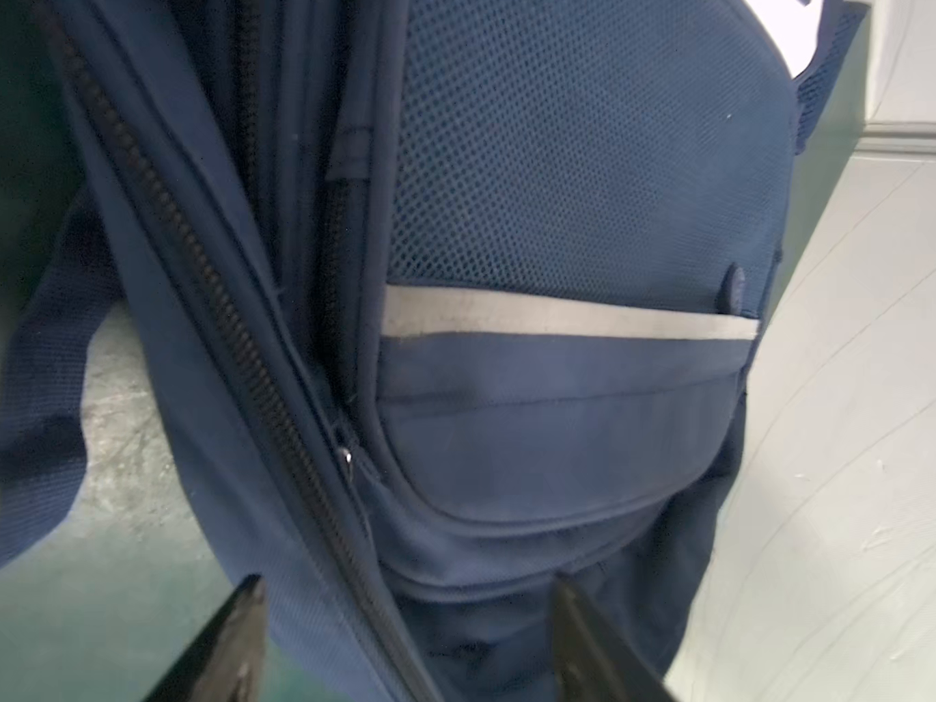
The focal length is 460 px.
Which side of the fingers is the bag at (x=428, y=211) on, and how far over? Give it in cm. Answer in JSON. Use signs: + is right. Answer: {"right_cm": 0.6}
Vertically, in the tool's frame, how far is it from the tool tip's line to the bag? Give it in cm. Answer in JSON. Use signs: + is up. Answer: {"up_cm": 6.9}
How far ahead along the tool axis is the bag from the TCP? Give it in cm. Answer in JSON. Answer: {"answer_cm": 3.3}
